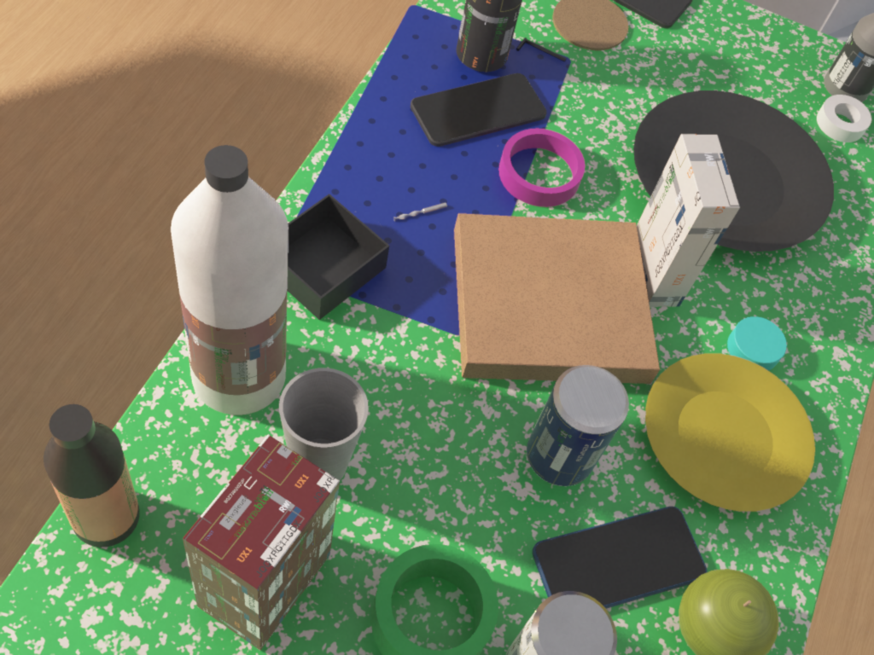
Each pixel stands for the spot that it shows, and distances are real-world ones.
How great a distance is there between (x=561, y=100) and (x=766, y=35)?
12.33 inches

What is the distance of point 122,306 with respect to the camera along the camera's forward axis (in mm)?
1931

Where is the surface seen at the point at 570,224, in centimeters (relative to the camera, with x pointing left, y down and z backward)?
(-14.0, -10.8, -111.1)

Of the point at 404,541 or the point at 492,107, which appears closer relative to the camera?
the point at 404,541

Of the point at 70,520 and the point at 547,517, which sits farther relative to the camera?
the point at 547,517

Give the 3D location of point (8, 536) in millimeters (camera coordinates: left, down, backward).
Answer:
(682, 334, -1688)

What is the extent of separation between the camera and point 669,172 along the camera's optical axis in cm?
103.7

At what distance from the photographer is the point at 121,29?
228.1 centimetres

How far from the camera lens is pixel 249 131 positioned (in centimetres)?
218.1

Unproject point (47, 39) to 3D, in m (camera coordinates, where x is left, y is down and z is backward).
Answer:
(0.823, -0.609, -2.239)

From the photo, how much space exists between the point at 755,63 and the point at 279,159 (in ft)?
3.60

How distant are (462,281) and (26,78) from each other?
58.68 inches

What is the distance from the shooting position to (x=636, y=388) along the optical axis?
1.05m

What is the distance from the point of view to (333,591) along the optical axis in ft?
2.99

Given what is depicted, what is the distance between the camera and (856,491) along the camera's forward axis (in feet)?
6.33

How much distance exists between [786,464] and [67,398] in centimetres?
126.1

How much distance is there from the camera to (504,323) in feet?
3.40

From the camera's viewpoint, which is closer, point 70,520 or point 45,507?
point 70,520

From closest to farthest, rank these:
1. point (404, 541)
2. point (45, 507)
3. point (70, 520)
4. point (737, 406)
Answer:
point (70, 520)
point (404, 541)
point (737, 406)
point (45, 507)

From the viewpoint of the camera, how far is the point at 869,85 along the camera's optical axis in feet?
4.21

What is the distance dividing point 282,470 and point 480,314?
0.32m

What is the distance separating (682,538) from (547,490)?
12.9 cm

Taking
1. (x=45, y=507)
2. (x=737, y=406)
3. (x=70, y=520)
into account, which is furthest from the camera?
(x=45, y=507)
